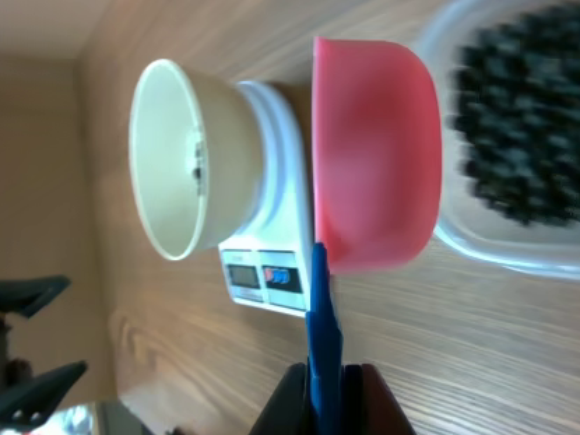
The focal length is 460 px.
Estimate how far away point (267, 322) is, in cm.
48.7
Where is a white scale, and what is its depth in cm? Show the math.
Position in the image: (264, 253)
Edges: (261, 307), (275, 89)
Size in pixels = √((275 − 261)² + (307 − 89)²) = 218 px
Actual size ≈ 21.2 cm
Depth = focal length × actual size ÷ size in pixels = 460 × 21.2 ÷ 218 = 44.7 cm
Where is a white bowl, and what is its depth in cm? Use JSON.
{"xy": [178, 188], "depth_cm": 46.0}
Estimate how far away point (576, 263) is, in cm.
17.6
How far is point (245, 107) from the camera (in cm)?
37.3
